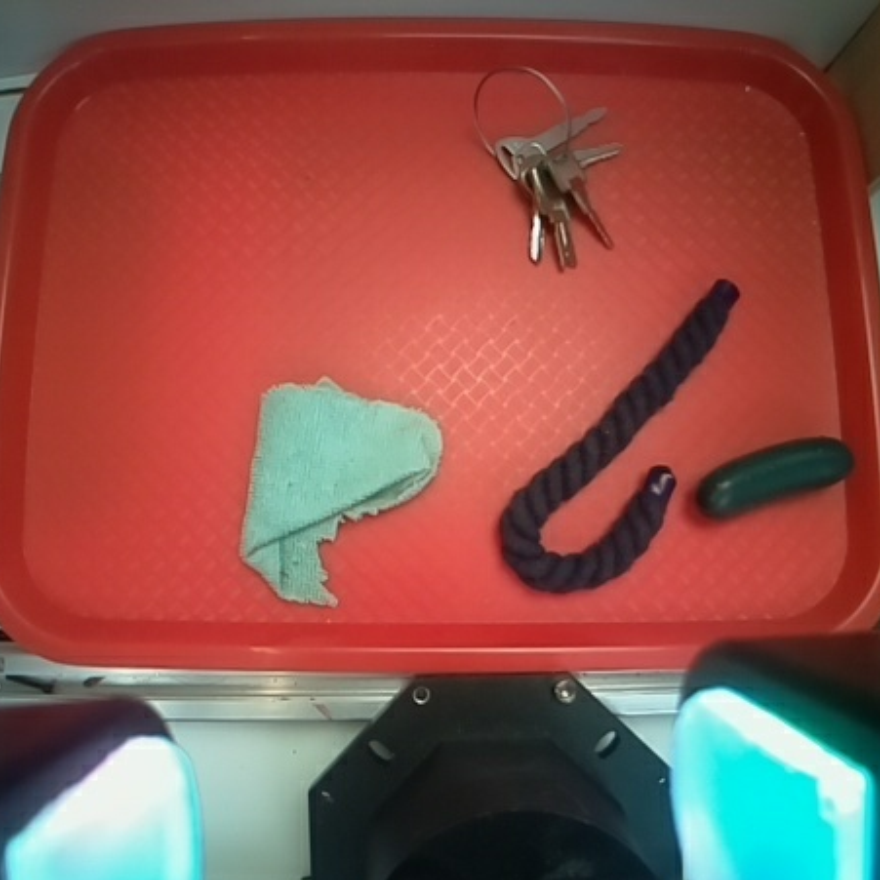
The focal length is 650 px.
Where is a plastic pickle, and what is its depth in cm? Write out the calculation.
Position in the image: (777, 477)
Edges: (696, 499), (851, 451)
Size in pixels = sqrt((851 - 696)**2 + (499 - 451)**2) = 162 px
Real size ~ 7.7 cm
Depth = focal length * real size / size in pixels = 650 * 7.7 / 162 = 30.9 cm
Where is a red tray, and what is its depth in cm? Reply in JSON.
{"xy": [143, 235], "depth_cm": 30.7}
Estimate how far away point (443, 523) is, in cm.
29.5
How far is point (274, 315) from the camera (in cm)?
30.4
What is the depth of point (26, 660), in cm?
29.2
